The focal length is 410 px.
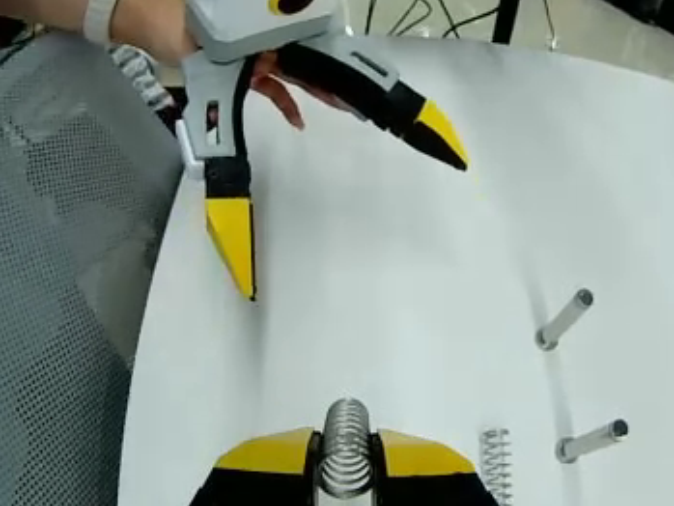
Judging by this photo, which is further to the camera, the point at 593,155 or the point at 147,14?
the point at 593,155

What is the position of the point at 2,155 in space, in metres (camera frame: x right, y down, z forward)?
(-0.219, -0.064, 0.197)

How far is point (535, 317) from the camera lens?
254mm

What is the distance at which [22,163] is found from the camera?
0.210 metres

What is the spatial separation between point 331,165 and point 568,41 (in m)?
2.835

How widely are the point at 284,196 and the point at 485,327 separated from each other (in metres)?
0.180

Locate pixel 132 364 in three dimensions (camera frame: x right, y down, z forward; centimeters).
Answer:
(-15.3, 8.3, 27.1)

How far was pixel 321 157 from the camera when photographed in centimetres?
34.6

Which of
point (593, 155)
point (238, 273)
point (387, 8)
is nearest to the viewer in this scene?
point (238, 273)

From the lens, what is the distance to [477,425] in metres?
0.214

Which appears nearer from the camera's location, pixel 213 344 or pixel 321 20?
pixel 321 20

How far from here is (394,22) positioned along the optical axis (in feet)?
7.088

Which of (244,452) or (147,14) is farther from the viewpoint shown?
(147,14)

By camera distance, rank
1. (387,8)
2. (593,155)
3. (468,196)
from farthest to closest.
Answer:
(387,8) → (593,155) → (468,196)

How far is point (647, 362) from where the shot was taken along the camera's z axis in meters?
0.228

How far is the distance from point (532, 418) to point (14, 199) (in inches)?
13.93

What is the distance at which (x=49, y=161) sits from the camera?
23.0cm

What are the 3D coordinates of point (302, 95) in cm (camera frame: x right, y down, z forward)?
(-3.6, -16.5, 40.6)

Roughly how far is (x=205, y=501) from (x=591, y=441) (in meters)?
0.195

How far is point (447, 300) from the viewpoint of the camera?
0.864 feet

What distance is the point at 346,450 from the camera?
11.2cm

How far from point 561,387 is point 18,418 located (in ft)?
1.099

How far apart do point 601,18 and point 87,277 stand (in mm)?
4150
